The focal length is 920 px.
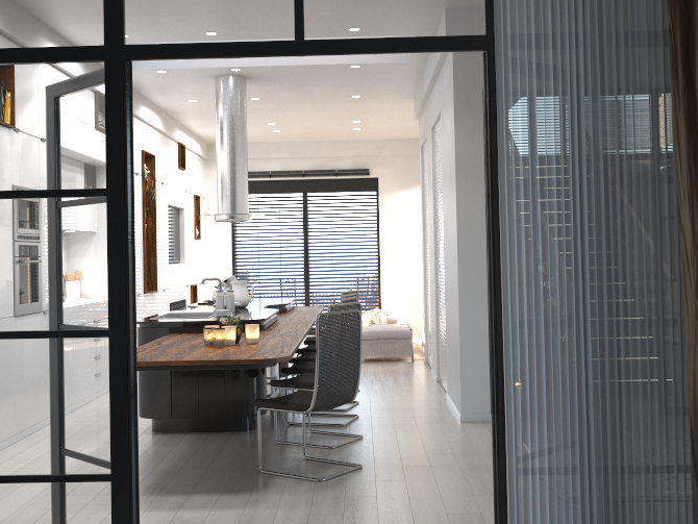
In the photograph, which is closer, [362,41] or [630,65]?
[630,65]

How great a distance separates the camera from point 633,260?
3.07 m

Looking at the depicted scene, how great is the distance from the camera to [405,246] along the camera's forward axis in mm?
15882

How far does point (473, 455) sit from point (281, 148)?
10.3 m

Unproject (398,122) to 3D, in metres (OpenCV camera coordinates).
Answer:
(0.74, -2.10, 13.83)

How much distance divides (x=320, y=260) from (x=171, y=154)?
13.0 ft

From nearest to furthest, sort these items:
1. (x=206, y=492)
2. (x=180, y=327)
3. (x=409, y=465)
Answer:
(x=206, y=492), (x=409, y=465), (x=180, y=327)

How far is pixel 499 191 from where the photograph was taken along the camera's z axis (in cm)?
307

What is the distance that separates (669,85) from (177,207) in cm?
1122

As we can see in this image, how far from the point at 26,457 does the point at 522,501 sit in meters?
1.77

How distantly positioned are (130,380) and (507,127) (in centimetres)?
161

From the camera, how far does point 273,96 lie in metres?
11.3

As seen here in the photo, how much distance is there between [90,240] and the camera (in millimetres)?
3356

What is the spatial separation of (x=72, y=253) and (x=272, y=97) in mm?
8295

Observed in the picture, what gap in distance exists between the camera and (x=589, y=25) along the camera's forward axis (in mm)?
3065

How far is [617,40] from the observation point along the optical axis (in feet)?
10.1

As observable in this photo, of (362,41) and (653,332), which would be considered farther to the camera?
(362,41)

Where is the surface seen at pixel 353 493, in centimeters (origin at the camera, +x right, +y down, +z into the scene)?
(3, 132, 534)

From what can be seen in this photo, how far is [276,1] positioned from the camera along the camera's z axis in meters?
3.34

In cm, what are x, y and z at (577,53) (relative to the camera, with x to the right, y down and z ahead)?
(76, -70, 308)

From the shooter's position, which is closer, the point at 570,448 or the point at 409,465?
the point at 570,448

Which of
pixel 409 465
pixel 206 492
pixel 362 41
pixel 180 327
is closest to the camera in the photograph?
pixel 362 41

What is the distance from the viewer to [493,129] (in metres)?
3.33
